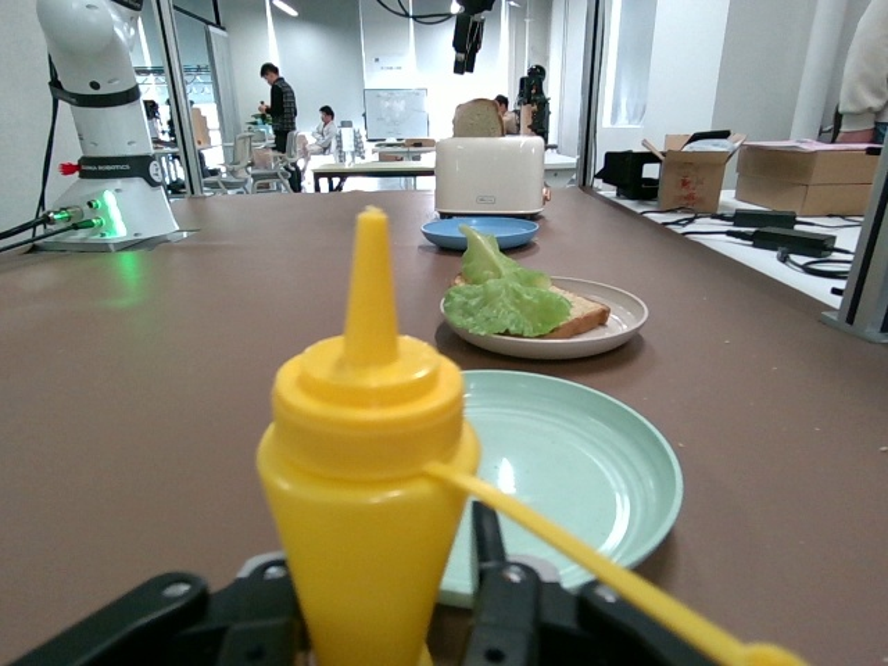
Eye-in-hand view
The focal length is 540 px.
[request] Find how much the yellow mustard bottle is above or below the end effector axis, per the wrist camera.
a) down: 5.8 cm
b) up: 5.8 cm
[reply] b) up: 5.8 cm
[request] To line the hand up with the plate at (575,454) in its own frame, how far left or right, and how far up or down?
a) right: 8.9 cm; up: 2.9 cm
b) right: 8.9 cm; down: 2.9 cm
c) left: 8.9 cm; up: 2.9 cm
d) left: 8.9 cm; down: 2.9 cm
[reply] b) right: 8.9 cm; down: 2.9 cm
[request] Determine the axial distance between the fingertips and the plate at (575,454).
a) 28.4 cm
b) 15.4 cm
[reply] b) 15.4 cm
